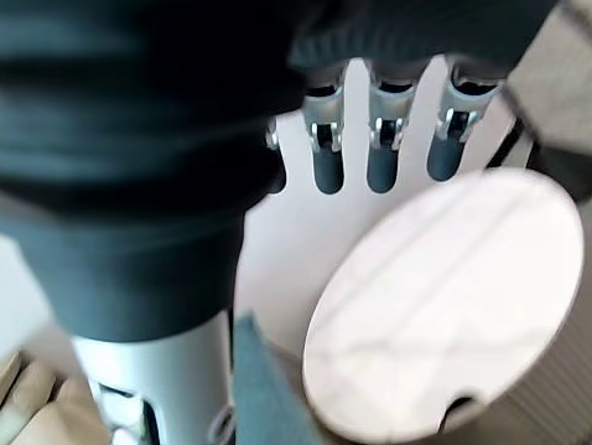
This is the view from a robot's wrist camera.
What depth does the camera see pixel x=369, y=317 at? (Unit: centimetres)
Depth: 66.1 cm.
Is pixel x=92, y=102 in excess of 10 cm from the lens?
No.
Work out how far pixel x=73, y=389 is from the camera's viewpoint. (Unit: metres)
About 0.666 m.
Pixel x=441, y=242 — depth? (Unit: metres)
Roughly 0.674 m from the viewpoint.
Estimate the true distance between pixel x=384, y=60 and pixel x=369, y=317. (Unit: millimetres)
That's roughly 624 mm.
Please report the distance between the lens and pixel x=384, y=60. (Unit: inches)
That's 3.1 in.
